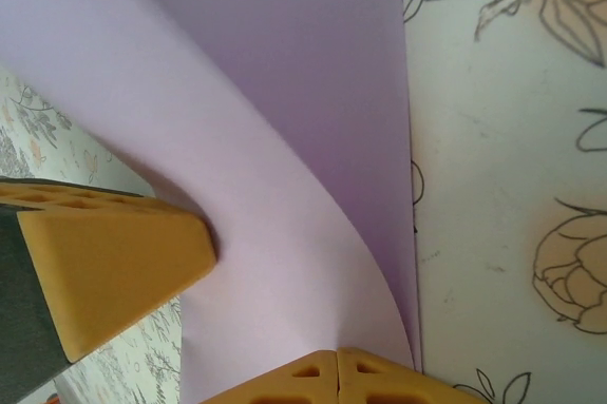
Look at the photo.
which way to nudge the arm for the paper @ (285, 169), left or right
Tell me briefly. -> The paper @ (285, 169) lies to the gripper's left.
How far off is the paper @ (285, 169) from whoever took this picture? Measure in cm. Tell me briefly. -> The paper @ (285, 169) sits 8.1 cm from the camera.
My camera shows the paper @ (285, 169); should I move up or down in this frame to point straight at it? Tell me briefly. -> From the wrist cam's viewpoint, getting the tool on the paper @ (285, 169) means going up.
